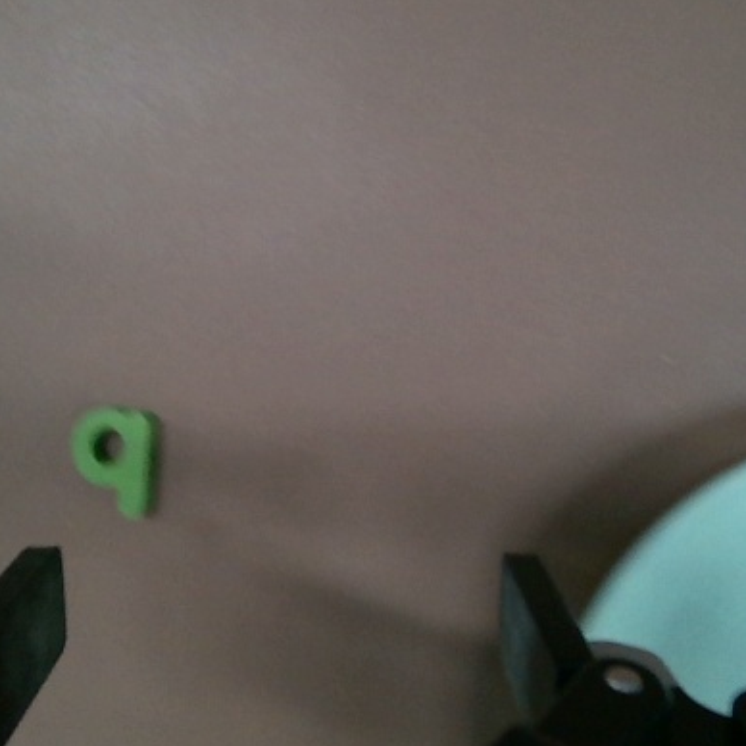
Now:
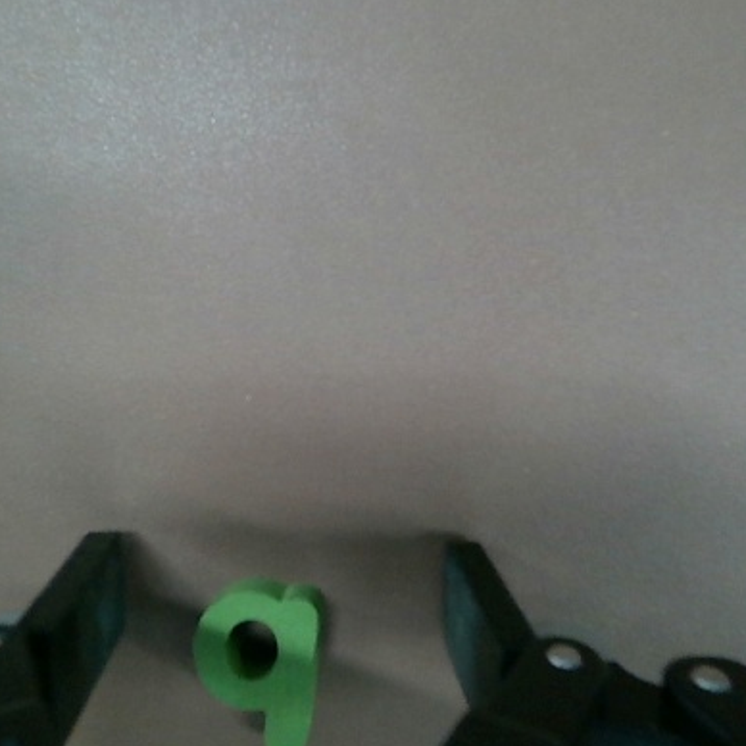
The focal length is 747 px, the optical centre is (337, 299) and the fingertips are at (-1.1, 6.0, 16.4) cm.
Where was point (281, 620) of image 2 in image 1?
[125, 426]
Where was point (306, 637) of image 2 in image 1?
[142, 438]
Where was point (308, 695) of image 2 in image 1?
[145, 476]
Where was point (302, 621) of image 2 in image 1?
[139, 429]
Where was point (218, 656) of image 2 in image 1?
[84, 448]
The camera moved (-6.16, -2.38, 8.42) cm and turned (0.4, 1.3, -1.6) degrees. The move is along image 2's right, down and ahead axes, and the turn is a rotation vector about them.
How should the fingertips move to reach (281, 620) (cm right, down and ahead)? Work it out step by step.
Match in image 1: (125, 426)
Lens distortion: small
Without the rotation = (125, 426) rotated by (-0.4, -1.3, 1.6) degrees = (103, 426)
Disparity in y = 426 − 620 = -194 px
Pixels from centre = 426 − 299 = 127 px
Depth = (focal length × move down − pixels from centre × move ahead) / disparity = (747 × (-2.38) − 127 × 8.42) / (-194) = (-1777.86 − 1069.34) / (-194) = -2847.2 / (-194) = 14.7 cm
Right of the camera = (x − centre x) × depth / focal length = (281 − 337) × 14.7 / 747 = -1.1 cm
Down from the camera = (y − centre y) × depth / focal length = (620 − 299) × 14.7 / 747 = 6.3 cm
From the fingertips = (right, down, depth) − fingertips = (-1.1, 6.3, 14.7) − (-1.1, 6.0, 16.4) = (0.0, 0.3, -1.7) cm
Is that point where the fingertips would close? yes
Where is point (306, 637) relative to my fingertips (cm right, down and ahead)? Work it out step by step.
Match in image 1: (142, 438)
Lens distortion: small
Without the rotation = (142, 438) rotated by (-0.4, -1.3, 1.6) degrees = (120, 439)
Disparity in y = 439 − 637 = -198 px
Pixels from centre = 439 − 299 = 140 px
Depth = (focal length × move down − pixels from centre × move ahead) / disparity = (747 × (-2.38) − 140 × 8.42) / (-198) = (-1777.86 − 1178.8) / (-198) = -2956.66 / (-198) = 14.9 cm
Right of the camera = (x − centre x) × depth / focal length = (306 − 337) × 14.9 / 747 = -0.6 cm
Down from the camera = (y − centre y) × depth / focal length = (637 − 299) × 14.9 / 747 = 6.7 cm
From the fingertips = (right, down, depth) − fingertips = (-0.6, 6.7, 14.9) − (-1.1, 6.0, 16.4) = (0.5, 0.7, -1.5) cm
Is that point where the fingertips would close? yes
